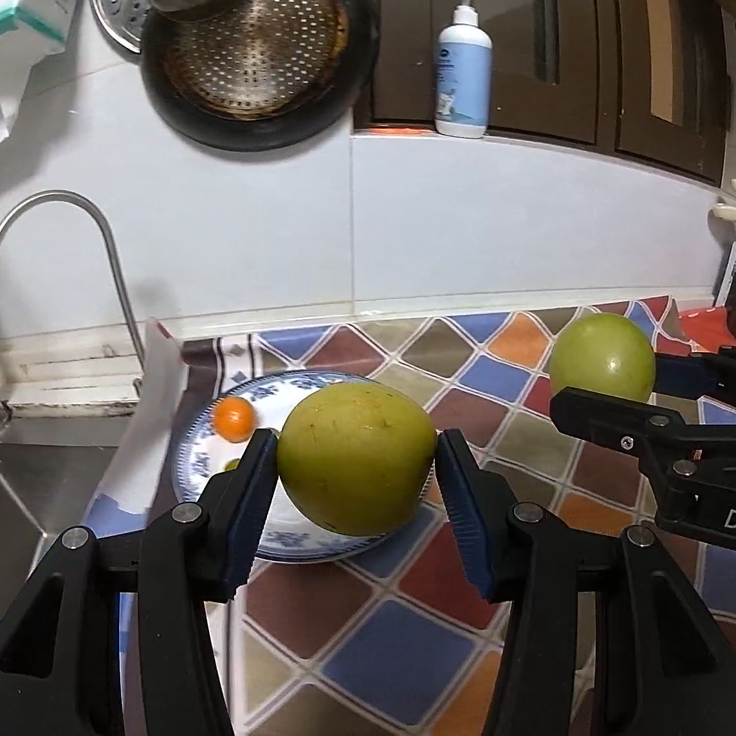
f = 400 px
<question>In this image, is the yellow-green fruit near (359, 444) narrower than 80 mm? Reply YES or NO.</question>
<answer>YES</answer>
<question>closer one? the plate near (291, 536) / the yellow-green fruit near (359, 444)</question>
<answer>The yellow-green fruit</answer>
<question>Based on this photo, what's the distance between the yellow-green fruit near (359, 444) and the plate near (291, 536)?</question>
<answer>19.6 cm</answer>
